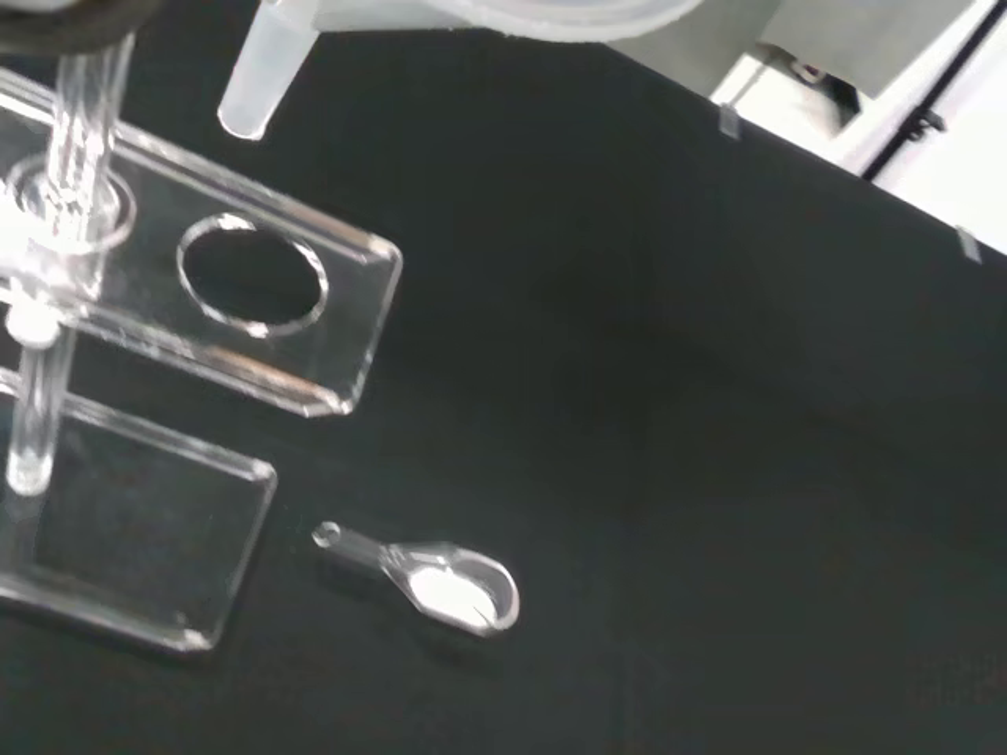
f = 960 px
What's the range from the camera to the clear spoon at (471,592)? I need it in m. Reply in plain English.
Estimated at 0.488 metres.
